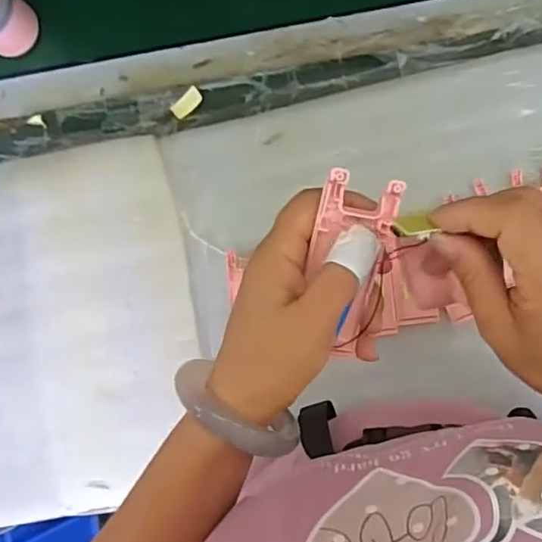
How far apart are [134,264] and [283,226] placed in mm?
330

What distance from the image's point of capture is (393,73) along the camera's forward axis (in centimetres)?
57.6

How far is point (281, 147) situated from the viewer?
0.597 meters

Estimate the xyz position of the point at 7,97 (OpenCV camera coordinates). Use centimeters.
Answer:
(-25.8, -17.1, 67.2)

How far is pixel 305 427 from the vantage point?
0.445 metres

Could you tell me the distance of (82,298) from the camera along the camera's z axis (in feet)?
2.011

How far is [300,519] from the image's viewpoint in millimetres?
267

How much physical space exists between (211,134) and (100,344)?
0.753 feet

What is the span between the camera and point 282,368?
0.283 metres

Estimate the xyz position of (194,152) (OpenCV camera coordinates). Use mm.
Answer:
(-67, -111, 608)

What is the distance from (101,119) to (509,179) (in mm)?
405

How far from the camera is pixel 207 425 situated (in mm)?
299

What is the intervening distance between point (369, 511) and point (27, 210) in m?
0.484

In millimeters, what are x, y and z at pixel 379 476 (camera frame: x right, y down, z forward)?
(56, 103, 285)

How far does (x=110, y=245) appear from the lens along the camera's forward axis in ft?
2.012

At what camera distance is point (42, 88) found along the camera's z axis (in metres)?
0.665

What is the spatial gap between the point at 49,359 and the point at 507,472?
0.484 metres
